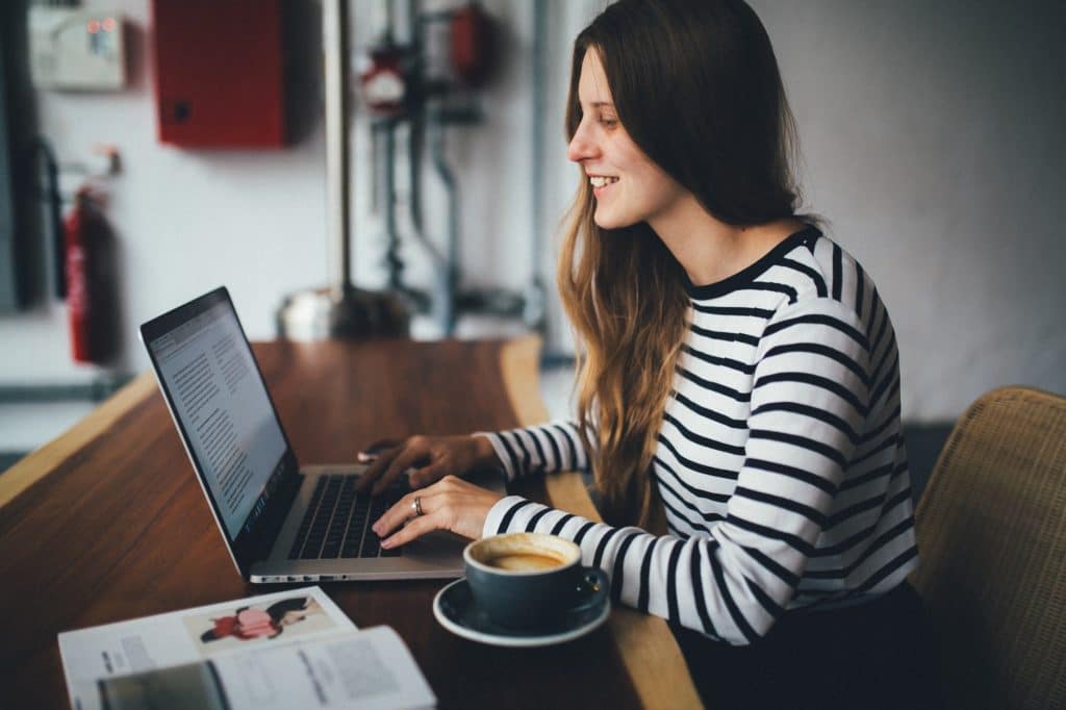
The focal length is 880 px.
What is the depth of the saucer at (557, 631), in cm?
75.3
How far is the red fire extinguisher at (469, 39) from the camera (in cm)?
307.6
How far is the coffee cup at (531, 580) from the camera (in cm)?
75.9
